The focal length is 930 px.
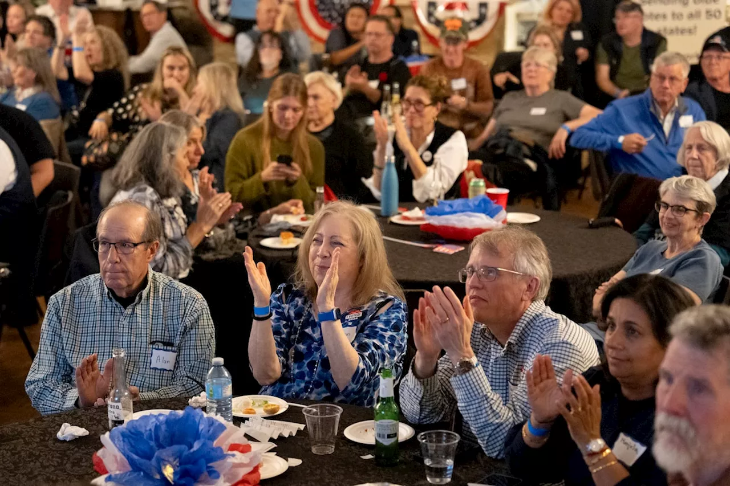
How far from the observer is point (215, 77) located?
6.50 m

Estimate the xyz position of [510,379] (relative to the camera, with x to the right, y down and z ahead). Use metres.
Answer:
(0.37, 0.35, 2.38)

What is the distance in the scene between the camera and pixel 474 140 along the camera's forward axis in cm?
773

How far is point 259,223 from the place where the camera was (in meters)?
4.91

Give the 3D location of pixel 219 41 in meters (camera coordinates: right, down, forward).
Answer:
(-1.59, -2.21, 10.24)

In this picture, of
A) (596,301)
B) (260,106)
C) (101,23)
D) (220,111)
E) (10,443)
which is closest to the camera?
(10,443)

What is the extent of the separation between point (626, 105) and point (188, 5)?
5.66 meters

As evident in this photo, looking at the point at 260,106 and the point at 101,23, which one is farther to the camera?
the point at 101,23

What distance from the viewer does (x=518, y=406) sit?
89.1 inches

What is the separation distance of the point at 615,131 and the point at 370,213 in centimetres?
364

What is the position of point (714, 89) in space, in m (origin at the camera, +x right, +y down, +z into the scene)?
(2.46, -1.08, 6.57)

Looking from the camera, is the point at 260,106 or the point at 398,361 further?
the point at 260,106

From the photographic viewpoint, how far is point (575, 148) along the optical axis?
7605 mm

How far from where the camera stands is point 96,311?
2.86 m

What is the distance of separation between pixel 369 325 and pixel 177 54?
4.63m

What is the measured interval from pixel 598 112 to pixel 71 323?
5204 mm

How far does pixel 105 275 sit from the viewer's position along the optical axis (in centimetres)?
285

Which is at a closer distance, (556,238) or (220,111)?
(556,238)

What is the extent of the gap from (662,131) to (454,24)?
2777 mm

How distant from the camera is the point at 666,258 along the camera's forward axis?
3.72 meters

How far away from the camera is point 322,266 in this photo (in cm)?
276

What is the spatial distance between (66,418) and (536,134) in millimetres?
5484

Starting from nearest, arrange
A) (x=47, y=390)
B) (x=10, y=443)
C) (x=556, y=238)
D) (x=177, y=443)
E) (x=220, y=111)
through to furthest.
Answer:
1. (x=177, y=443)
2. (x=10, y=443)
3. (x=47, y=390)
4. (x=556, y=238)
5. (x=220, y=111)
